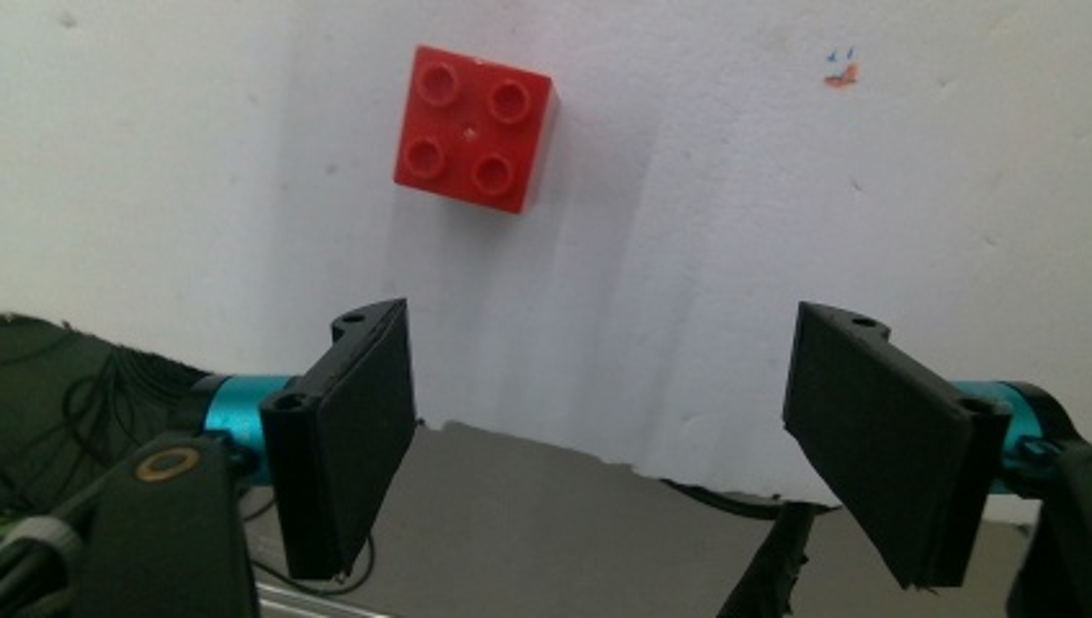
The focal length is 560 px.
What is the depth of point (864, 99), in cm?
15.3
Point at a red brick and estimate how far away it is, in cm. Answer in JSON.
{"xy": [475, 127], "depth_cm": 12.5}
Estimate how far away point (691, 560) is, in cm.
19.0
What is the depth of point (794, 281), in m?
0.17
